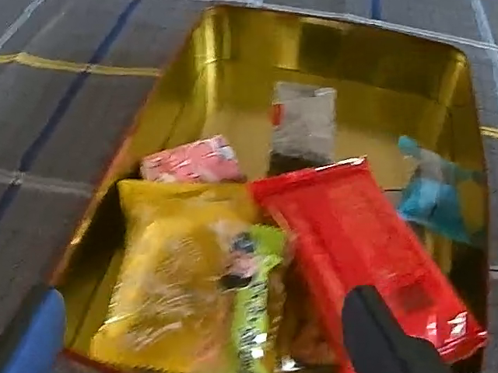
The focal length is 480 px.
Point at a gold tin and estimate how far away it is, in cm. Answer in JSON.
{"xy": [327, 42], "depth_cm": 29.6}
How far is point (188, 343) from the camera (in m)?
0.179
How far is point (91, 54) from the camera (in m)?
0.358
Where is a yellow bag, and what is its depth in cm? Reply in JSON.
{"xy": [173, 268], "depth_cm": 19.4}
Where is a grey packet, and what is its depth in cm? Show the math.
Pixel: (305, 116)
Endpoints: (273, 128), (334, 132)
Span in the image = sqrt((334 - 273)^2 + (132 - 128)^2) = 61 px
Actual span: about 3.3 cm
Depth = focal length * actual span / span in the image = 480 * 3.3 / 61 = 26.0 cm
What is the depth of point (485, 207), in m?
0.191
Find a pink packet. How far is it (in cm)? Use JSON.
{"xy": [193, 162], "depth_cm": 24.6}
